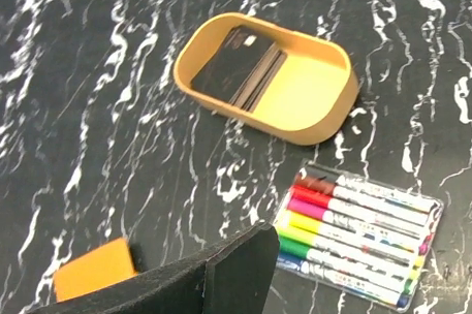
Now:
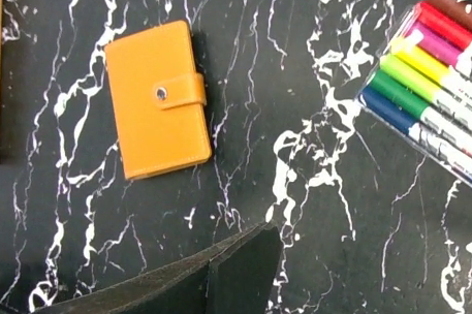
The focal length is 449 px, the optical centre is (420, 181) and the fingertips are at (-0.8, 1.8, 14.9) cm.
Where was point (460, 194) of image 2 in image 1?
[346, 303]
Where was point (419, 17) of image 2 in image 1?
[293, 194]
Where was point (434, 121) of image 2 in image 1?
[316, 257]
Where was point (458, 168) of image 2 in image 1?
[340, 283]
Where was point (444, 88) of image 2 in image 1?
[319, 234]
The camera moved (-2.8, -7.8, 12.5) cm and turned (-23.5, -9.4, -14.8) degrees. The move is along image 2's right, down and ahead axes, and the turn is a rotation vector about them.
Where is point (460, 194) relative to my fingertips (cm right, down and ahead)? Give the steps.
Match in image 1: (346, 303)
Lens distortion: small
Without the rotation = (346, 303) rotated by (23.5, 9.4, 14.8) degrees = (417, 104)
Disparity in y = 104 - 194 = -90 px
Pixels from centre = 104 - 181 = -77 px
Depth = (focal length · move down - pixels from centre · move ahead) / disparity = (449 · (-7.8) - (-77) · 12.5) / (-90) = (-3502.2 - (-962.5)) / (-90) = -2539.7 / (-90) = 28.2 cm
Right of the camera = (x - centre x) · depth / focal length = (460 - 420) · 28.2 / 449 = 2.5 cm
Down from the camera = (y - centre y) · depth / focal length = (194 - 181) · 28.2 / 449 = 0.8 cm
From the fingertips = (right, down, depth) - fingertips = (2.5, 0.8, 28.2) - (-0.8, 1.8, 14.9) = (3.3, -1.0, 13.3) cm
Would closing now pinch that exact spot? no
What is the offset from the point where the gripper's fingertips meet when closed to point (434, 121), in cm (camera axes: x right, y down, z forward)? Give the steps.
Match in image 1: (316, 257)
Lens distortion: small
Without the rotation = (316, 257) rotated by (23.5, 9.4, 14.8) degrees = (398, 52)
Disparity in y = 52 - 121 = -69 px
Pixels from centre = 52 - 181 = -129 px
Depth = (focal length · move down - pixels from centre · move ahead) / disparity = (449 · (-7.8) - (-129) · 12.5) / (-69) = (-3502.2 - (-1612.5)) / (-69) = -1889.7 / (-69) = 27.4 cm
Right of the camera = (x - centre x) · depth / focal length = (434 - 420) · 27.4 / 449 = 0.9 cm
Down from the camera = (y - centre y) · depth / focal length = (121 - 181) · 27.4 / 449 = -3.7 cm
From the fingertips = (right, down, depth) - fingertips = (0.9, -3.7, 27.4) - (-0.8, 1.8, 14.9) = (1.7, -5.5, 12.5) cm
Would closing now pinch that exact spot? no
